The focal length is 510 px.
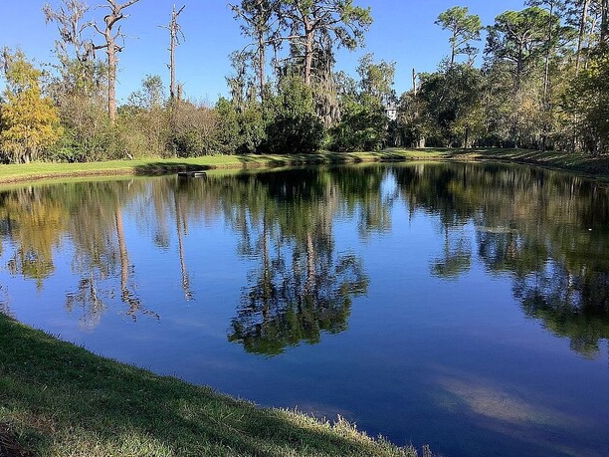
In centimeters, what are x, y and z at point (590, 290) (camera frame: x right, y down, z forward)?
(605, 131, 1090)

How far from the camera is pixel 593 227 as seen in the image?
17.4 metres

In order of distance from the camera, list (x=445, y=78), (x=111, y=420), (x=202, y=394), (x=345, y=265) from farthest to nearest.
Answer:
(x=445, y=78) → (x=345, y=265) → (x=202, y=394) → (x=111, y=420)

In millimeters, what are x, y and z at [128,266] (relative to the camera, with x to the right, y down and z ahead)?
(-4665, 1004, 13609)

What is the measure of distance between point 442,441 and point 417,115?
6882 cm

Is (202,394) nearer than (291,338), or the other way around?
(202,394)

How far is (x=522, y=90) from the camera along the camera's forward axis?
2393 inches

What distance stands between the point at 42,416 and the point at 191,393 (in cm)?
183

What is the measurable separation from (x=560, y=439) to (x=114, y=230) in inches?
633

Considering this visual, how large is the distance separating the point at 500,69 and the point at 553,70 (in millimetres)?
8783

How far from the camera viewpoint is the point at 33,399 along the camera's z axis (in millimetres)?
4783

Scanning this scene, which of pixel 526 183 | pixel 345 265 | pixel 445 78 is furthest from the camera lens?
pixel 445 78

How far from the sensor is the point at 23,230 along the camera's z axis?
1844 centimetres

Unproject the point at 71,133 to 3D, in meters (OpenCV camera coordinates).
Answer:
(-20.93, -8.48, 45.89)

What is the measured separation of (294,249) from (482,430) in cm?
953

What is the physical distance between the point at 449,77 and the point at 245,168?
34505 millimetres

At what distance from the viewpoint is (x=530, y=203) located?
23291mm

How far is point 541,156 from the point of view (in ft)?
163

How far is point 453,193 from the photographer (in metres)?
28.2

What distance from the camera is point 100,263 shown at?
13.8 metres

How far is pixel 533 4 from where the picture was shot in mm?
58453

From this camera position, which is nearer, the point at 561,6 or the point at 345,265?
the point at 345,265
